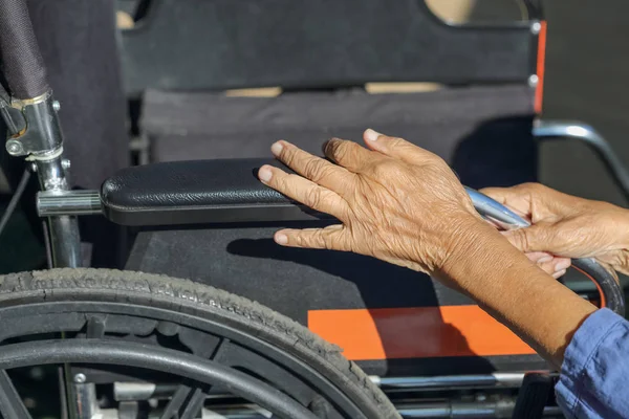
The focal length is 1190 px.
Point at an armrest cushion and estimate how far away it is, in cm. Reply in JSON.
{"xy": [195, 195], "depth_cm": 96.1}
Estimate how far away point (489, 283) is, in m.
0.95
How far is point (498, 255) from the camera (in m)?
0.96
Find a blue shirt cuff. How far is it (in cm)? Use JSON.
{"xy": [582, 357], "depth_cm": 90.4}
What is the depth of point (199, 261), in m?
1.08
